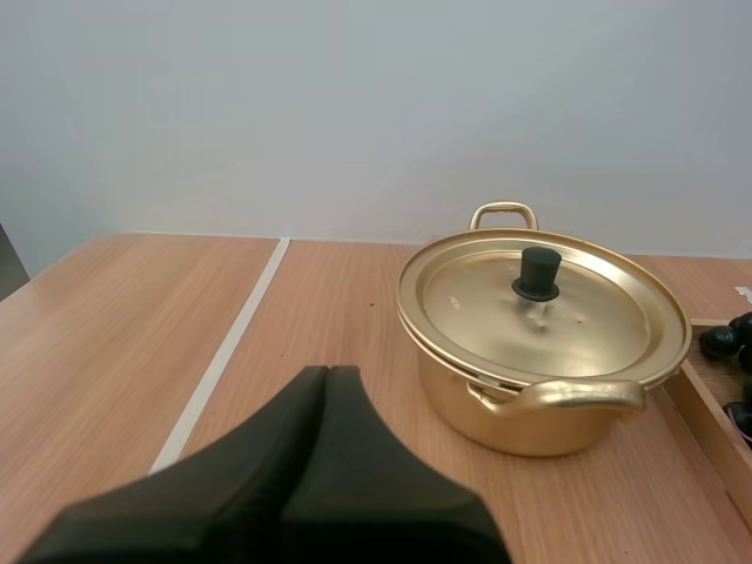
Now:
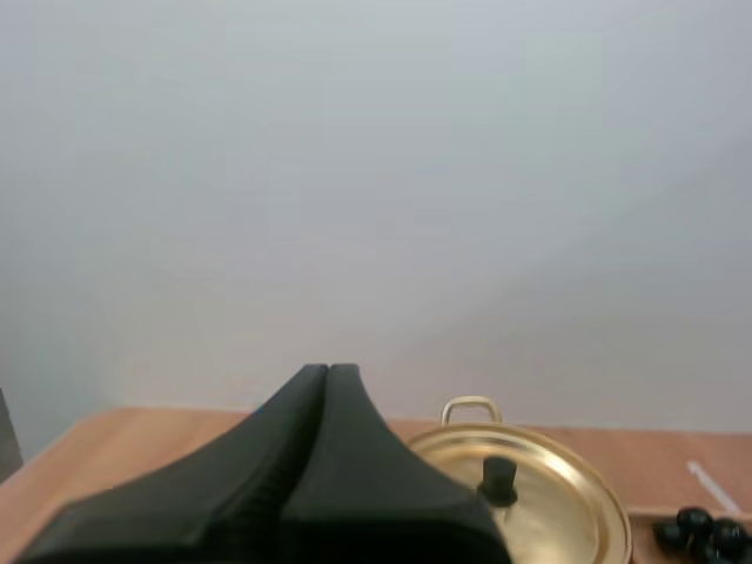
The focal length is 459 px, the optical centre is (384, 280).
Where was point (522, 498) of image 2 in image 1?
[564, 294]
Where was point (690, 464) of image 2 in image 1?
[739, 288]
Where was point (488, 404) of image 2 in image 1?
[523, 209]
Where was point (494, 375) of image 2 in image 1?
[527, 193]
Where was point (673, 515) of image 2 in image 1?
[723, 324]
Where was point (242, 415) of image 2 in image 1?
[250, 240]
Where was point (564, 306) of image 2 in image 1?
[619, 106]
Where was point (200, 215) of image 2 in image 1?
out of view
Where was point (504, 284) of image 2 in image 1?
[549, 78]
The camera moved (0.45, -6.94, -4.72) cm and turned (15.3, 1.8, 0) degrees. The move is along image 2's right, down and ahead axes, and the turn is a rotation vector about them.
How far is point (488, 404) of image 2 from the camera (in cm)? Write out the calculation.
Same point in image 1: (523, 209)
Lens distortion: small
Without the rotation = (523, 209) rotated by (-15.3, -1.8, 0) degrees = (507, 332)
Disparity in y = 332 - 404 = -72 px
Pixels from centre = 332 - 280 = 52 px
Depth = (focal length * move down - pixels from centre * move ahead) / disparity = (459 * (-6.94) - 52 * (-4.72)) / (-72) = (-3185.46 - (-245.44)) / (-72) = -2940.02 / (-72) = 40.8 cm
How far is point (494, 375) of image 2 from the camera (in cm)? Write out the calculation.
Same point in image 1: (527, 193)
Lens distortion: small
Without the rotation = (527, 193) rotated by (-15.3, -1.8, 0) degrees = (509, 317)
Disparity in y = 317 - 375 = -58 px
Pixels from centre = 317 - 280 = 37 px
Depth = (focal length * move down - pixels from centre * move ahead) / disparity = (459 * (-6.94) - 37 * (-4.72)) / (-58) = (-3185.46 - (-174.64)) / (-58) = -3010.82 / (-58) = 51.9 cm
